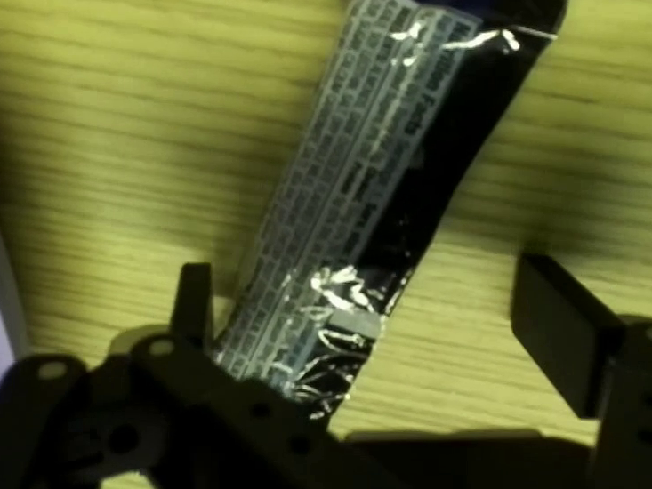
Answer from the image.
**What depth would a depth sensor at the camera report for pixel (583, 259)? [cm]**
16.9

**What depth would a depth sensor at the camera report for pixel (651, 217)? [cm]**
16.5

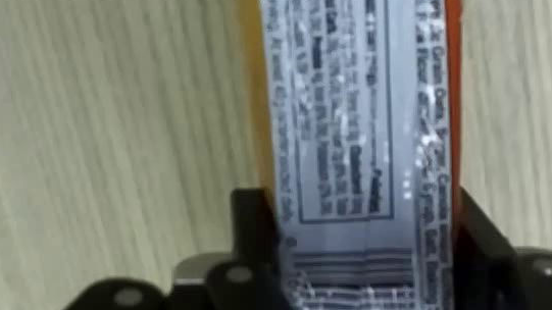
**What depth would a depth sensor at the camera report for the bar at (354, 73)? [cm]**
14.2

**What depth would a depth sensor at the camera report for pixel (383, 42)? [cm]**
14.0

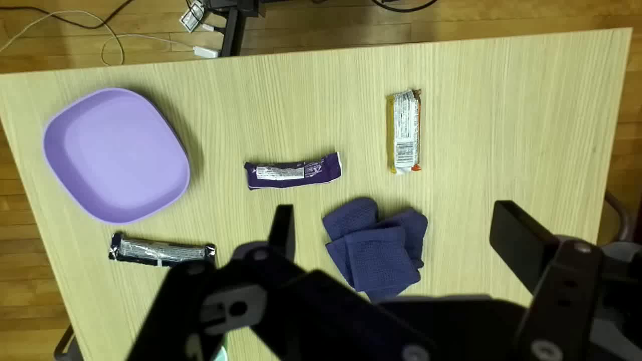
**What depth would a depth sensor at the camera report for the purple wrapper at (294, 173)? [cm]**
53.7

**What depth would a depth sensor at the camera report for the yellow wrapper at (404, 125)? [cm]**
52.4

